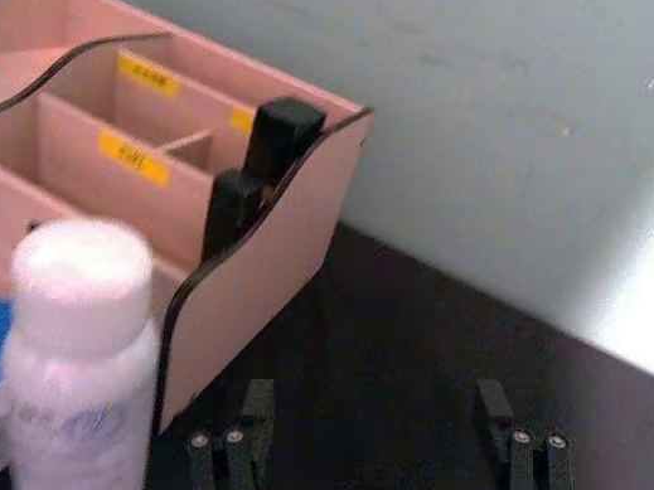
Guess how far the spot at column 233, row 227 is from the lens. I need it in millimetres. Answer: ~242mm
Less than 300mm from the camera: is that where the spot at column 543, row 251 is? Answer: no
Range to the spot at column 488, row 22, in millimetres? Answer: ~363mm
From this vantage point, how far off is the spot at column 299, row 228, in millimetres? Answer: ~306mm
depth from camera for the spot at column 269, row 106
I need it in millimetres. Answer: ~261mm
